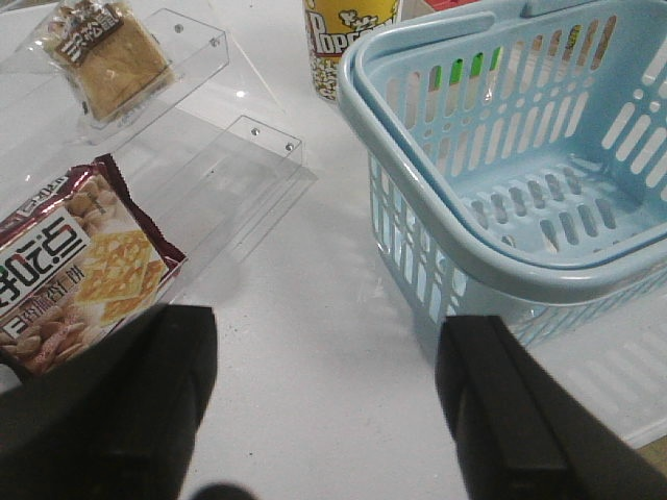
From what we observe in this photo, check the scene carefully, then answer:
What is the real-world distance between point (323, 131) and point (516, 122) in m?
0.207

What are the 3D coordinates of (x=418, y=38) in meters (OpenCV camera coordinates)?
(0.060, -0.135, 0.367)

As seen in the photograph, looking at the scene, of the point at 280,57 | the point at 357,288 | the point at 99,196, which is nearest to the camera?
the point at 99,196

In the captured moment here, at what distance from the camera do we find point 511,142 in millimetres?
495

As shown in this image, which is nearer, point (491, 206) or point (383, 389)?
point (383, 389)

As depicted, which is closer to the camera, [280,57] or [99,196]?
[99,196]

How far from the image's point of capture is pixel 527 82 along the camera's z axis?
17.44 inches

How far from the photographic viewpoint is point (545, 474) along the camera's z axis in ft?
0.229

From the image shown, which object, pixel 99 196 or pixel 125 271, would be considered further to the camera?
pixel 125 271

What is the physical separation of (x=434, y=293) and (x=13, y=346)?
0.287 meters

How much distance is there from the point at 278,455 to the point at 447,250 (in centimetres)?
20.7

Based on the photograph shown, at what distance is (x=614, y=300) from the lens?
39.1 cm

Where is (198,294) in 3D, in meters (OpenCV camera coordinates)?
(-0.119, 0.059, 0.448)

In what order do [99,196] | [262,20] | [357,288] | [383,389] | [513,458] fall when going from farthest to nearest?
[262,20], [357,288], [383,389], [99,196], [513,458]

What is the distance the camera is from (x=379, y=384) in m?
0.395

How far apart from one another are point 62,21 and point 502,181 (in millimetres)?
406

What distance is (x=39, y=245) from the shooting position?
33.8 cm

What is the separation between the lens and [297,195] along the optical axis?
0.518m

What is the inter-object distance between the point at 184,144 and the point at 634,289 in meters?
0.453

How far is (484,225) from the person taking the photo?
48.1 cm

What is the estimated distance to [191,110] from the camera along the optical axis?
603 mm

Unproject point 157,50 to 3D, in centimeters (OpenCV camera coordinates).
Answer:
(-14.7, -14.7, 42.8)

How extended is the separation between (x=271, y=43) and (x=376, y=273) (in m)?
0.388
